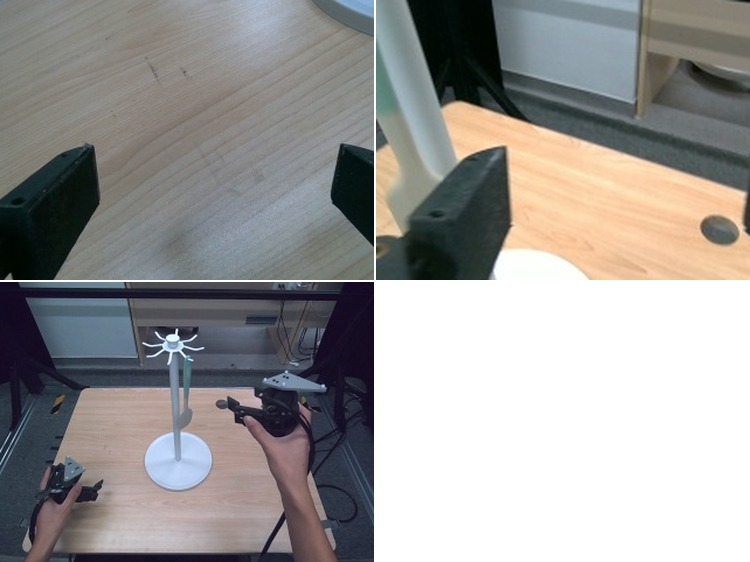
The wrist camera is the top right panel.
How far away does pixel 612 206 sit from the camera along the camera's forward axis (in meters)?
0.522

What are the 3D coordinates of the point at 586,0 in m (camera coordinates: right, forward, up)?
(0.098, 1.528, 0.564)

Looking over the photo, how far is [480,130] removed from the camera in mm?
687

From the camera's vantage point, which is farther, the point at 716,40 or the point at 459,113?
the point at 716,40

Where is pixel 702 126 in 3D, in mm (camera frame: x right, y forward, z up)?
(632, 1654, 59)

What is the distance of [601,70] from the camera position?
1685mm

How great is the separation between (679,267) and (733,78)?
167.4 centimetres

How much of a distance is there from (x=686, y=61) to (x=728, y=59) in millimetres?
742

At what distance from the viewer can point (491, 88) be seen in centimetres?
167.1

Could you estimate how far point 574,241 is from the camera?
482mm

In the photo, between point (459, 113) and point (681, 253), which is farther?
point (459, 113)

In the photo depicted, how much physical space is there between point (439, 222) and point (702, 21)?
1469 mm

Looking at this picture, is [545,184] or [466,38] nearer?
[545,184]

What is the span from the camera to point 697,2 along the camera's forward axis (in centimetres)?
133.2

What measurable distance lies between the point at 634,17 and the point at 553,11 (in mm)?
371

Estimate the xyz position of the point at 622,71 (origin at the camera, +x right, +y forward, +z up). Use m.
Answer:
(0.264, 1.637, 0.299)

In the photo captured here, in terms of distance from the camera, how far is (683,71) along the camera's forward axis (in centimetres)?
205.6

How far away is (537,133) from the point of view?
666 mm

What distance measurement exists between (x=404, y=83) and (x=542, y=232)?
0.347 meters

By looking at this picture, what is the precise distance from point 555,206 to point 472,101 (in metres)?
1.350

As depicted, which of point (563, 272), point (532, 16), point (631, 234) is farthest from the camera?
point (532, 16)

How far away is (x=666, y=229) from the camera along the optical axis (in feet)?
1.589

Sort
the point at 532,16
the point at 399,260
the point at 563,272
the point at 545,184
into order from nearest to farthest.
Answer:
the point at 399,260 → the point at 563,272 → the point at 545,184 → the point at 532,16
